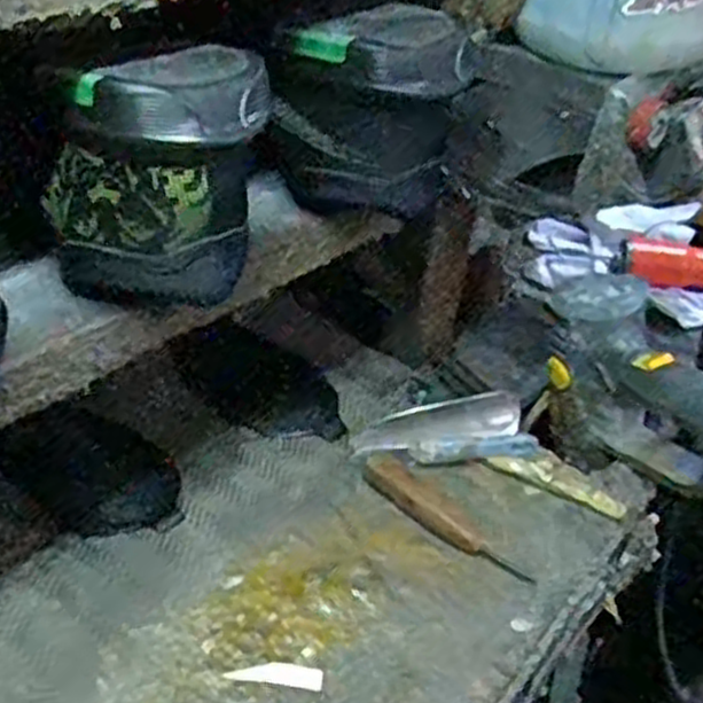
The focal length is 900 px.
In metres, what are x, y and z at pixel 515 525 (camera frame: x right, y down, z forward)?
(0.119, 0.126, 0.655)

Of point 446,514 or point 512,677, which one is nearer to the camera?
point 512,677

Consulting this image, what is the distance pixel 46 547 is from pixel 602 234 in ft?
1.97

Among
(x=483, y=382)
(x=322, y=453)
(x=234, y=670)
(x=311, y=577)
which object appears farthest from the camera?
(x=483, y=382)

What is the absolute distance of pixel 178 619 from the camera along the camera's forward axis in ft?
1.84

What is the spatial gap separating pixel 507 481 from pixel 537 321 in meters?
0.13

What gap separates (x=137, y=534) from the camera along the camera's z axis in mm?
613

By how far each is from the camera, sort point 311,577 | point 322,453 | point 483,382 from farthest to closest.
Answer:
point 483,382 > point 322,453 > point 311,577

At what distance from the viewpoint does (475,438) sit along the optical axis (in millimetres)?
695

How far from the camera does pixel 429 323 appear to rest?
2.509ft

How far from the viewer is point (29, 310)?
1.552 feet

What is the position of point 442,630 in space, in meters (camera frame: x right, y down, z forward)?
(0.058, 0.179, 0.582)

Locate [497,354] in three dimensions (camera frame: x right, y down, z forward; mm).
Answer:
(122, 3, 753)

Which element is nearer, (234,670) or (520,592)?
(234,670)

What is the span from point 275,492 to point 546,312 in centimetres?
25.0

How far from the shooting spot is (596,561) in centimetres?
64.1

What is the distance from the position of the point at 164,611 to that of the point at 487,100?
15.57 inches

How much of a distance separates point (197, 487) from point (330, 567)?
117mm

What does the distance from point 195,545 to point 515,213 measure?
0.33m

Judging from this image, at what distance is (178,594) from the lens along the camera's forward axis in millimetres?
579

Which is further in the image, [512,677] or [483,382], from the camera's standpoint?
[483,382]

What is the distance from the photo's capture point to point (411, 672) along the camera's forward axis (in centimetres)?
55.6

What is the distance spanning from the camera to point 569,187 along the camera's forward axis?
2.066 feet
